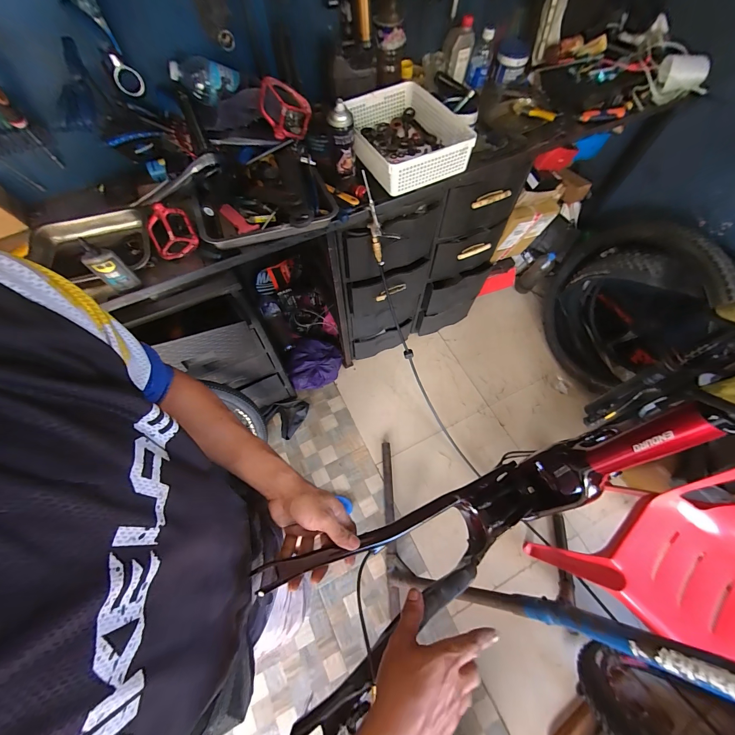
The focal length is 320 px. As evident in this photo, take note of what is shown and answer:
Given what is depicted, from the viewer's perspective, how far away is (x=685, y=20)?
1.01m

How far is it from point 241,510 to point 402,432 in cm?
105.4

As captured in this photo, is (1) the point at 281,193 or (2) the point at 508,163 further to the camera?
(2) the point at 508,163

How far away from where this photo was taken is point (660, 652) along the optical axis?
17.45 inches

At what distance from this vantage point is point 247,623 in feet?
1.54

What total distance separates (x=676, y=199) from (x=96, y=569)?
181.8 centimetres

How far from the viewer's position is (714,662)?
38.4cm

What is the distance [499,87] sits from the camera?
1043 millimetres

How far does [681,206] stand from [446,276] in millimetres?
905

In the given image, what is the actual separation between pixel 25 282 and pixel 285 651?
1.41 m

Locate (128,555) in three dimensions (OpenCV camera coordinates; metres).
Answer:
(-0.165, 0.129, 0.217)

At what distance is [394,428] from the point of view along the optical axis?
143.6 cm

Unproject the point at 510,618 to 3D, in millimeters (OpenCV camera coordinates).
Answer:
(574, 1003, 1262)

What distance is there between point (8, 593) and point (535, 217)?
158.9 cm

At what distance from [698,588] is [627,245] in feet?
3.99

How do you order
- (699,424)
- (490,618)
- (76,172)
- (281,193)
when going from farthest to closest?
(490,618) → (76,172) → (281,193) → (699,424)

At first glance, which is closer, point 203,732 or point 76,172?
point 203,732

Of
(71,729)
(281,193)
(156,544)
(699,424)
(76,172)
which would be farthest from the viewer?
(76,172)

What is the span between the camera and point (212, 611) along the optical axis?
12.44 inches

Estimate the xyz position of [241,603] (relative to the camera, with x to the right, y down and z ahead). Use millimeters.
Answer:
(-158, 296, 396)

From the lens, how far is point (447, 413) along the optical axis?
1471 mm

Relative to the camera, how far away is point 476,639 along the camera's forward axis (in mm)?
360

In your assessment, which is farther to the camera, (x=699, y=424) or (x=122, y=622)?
(x=699, y=424)
